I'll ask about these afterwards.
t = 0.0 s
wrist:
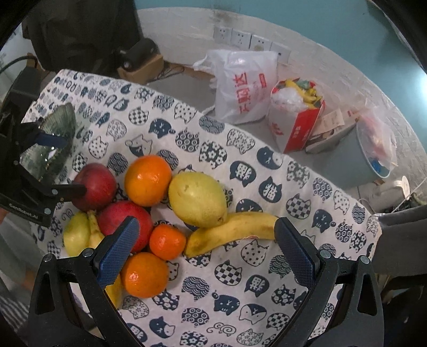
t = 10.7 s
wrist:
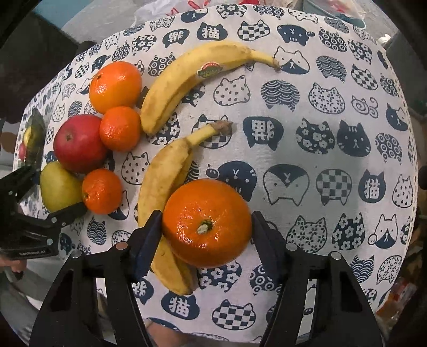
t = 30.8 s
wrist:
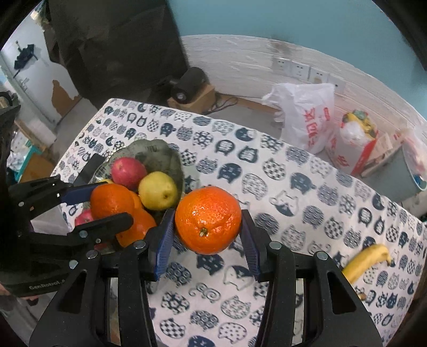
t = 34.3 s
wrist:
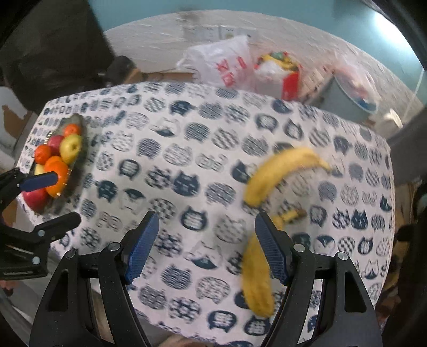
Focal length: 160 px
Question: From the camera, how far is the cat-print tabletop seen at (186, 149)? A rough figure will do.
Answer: Roughly 26 centimeters from the viewpoint.

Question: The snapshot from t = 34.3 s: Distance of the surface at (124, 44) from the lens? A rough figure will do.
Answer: Somewhere near 64 centimeters.

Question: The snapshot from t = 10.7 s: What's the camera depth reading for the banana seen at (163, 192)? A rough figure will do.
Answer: Somewhere near 13 centimeters.

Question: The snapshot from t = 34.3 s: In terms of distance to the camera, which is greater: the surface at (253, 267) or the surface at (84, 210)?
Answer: Probably the surface at (84, 210).

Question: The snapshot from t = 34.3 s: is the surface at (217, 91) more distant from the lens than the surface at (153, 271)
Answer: yes

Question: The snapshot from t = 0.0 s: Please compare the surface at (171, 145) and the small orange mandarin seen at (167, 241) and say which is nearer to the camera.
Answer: That's the small orange mandarin seen at (167, 241).

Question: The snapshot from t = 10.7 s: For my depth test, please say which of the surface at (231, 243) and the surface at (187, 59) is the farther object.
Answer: The surface at (187, 59) is the farther one.

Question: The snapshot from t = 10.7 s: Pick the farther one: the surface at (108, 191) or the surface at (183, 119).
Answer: My answer is the surface at (183, 119).

